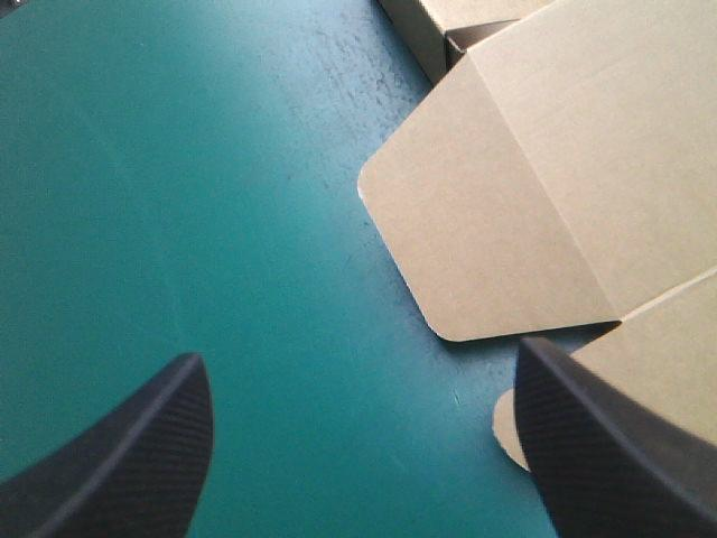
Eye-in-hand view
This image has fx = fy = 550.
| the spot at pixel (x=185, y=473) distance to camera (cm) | 10.4 |
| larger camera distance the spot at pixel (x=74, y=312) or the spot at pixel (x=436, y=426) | spot at pixel (x=74, y=312) |
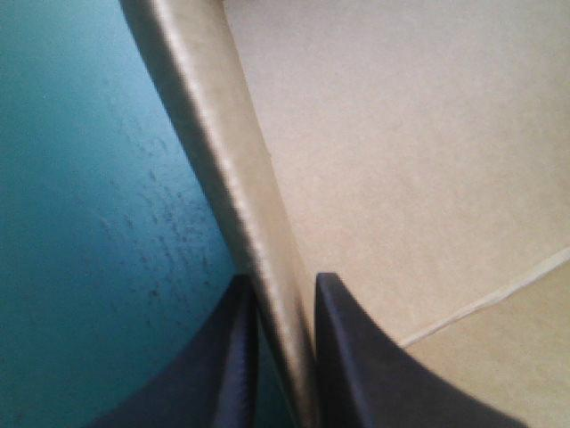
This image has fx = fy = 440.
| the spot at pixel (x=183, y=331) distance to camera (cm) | 30.5 |
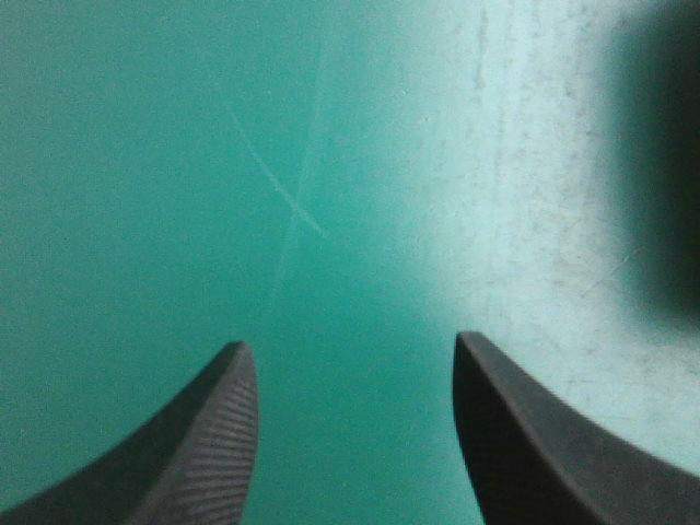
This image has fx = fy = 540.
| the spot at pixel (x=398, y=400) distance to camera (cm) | 22.1 |
